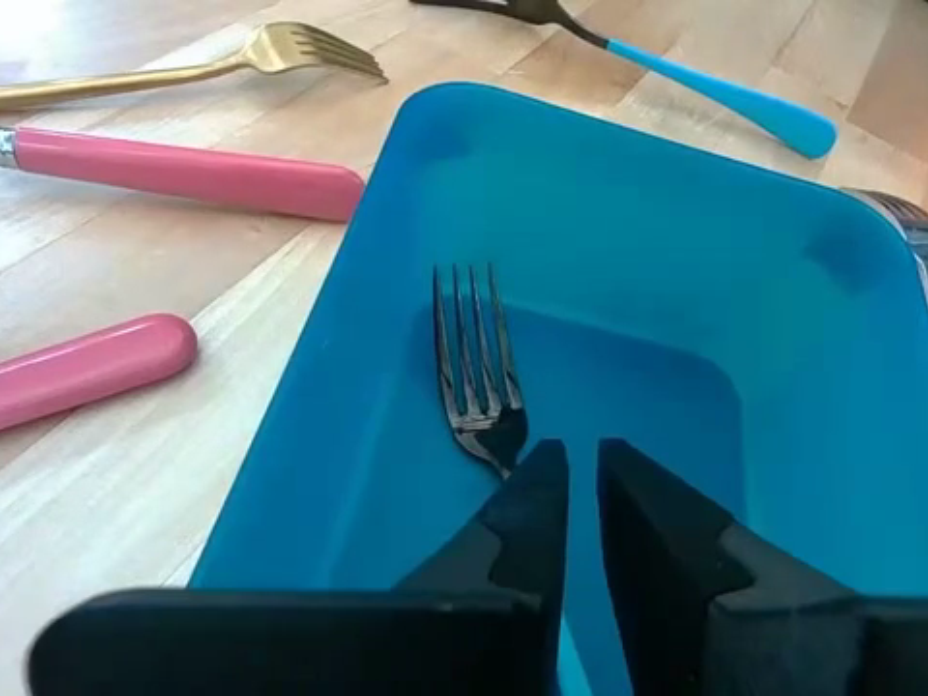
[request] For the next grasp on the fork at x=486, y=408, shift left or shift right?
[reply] left
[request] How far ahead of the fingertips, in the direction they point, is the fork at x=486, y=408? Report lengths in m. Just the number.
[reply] 0.06
